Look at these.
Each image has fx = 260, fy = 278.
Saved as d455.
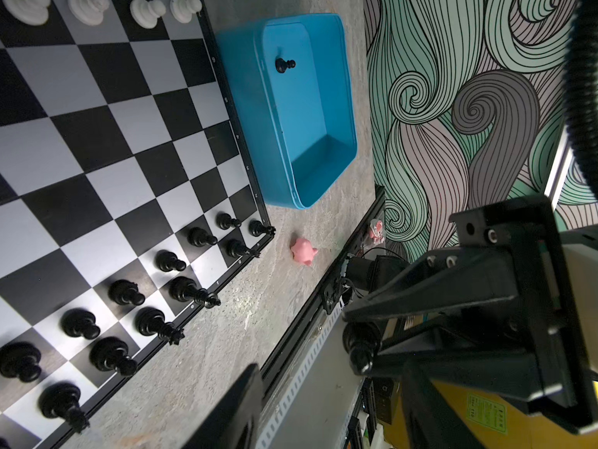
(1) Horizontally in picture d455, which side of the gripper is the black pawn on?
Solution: left
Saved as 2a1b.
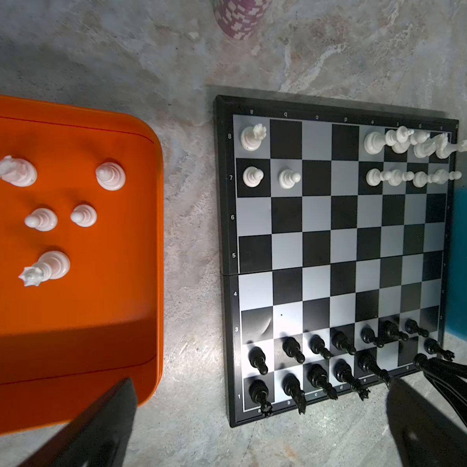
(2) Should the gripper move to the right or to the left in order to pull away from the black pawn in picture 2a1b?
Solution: left
